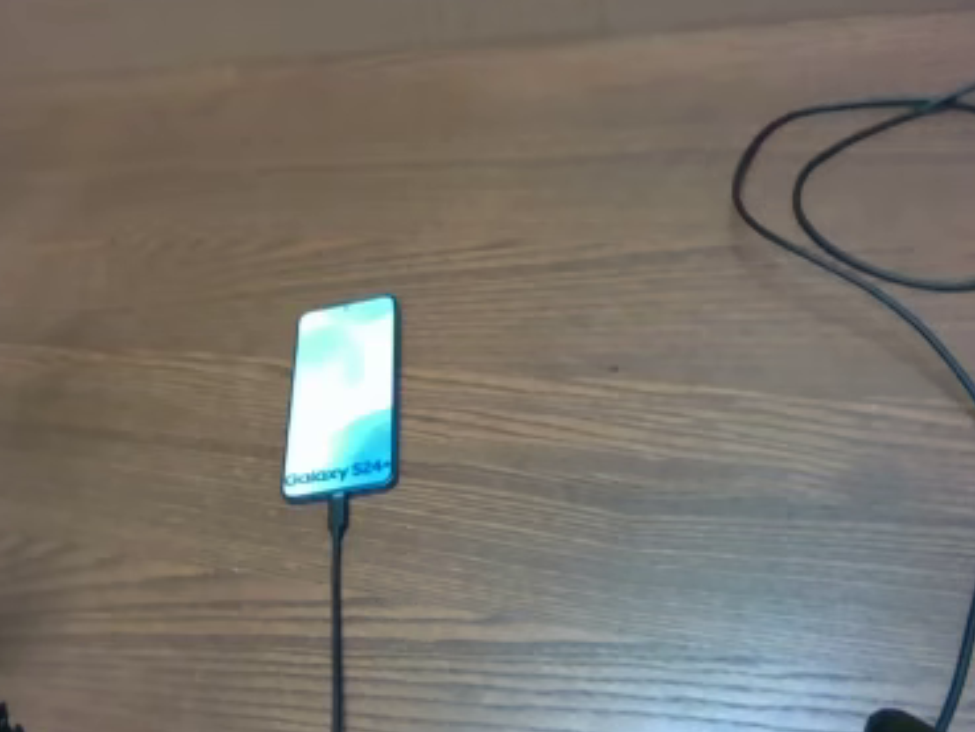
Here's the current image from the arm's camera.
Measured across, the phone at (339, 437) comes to 7.3 centimetres.
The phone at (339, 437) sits 55.5 centimetres from the camera.
